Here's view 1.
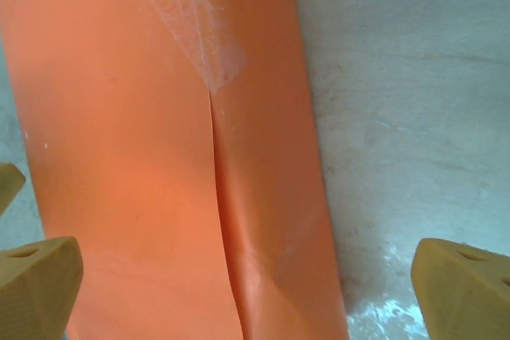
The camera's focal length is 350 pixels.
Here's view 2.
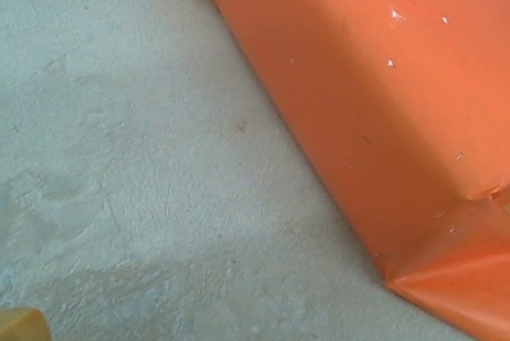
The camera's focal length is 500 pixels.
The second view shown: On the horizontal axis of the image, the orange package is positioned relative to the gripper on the right.
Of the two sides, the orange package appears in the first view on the left.
